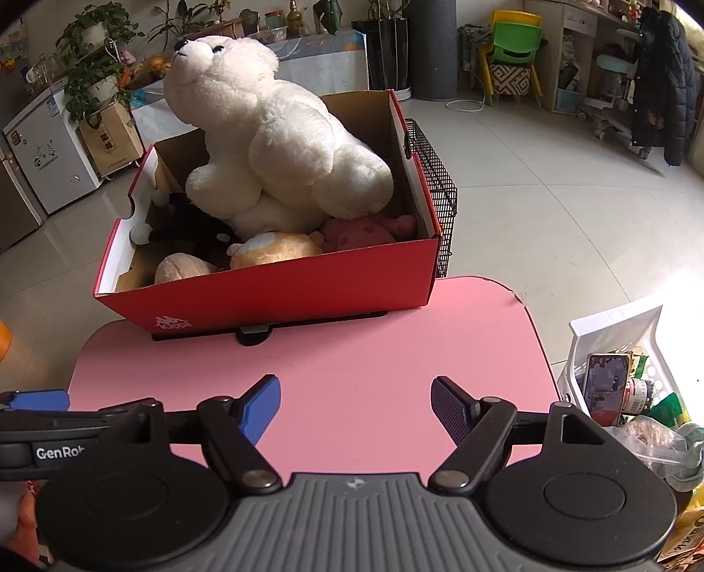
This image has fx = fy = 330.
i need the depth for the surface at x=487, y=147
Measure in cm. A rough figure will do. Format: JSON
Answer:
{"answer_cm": 106}
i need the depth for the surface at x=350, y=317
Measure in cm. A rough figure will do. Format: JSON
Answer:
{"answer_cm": 33}
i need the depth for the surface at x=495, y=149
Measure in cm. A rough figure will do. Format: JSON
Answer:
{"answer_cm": 105}
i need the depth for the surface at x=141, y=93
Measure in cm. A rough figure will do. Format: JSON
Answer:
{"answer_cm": 112}
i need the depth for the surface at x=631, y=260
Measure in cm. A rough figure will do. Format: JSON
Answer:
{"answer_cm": 67}
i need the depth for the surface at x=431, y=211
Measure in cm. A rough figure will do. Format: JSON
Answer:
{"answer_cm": 24}
